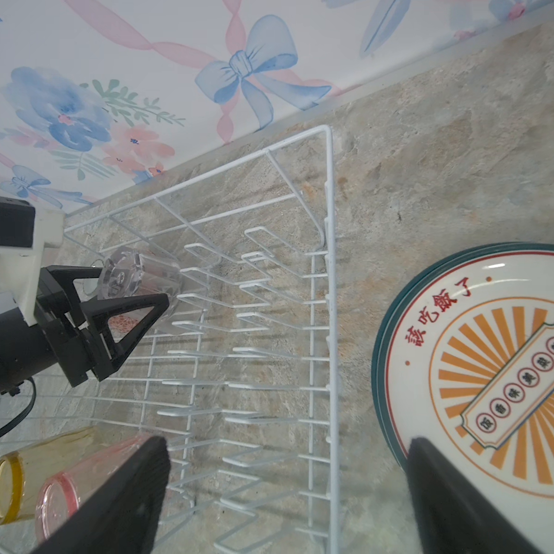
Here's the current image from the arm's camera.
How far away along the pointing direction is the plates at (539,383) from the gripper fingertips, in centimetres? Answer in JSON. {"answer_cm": 8.3}
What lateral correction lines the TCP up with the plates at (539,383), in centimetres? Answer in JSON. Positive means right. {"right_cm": 16.2}
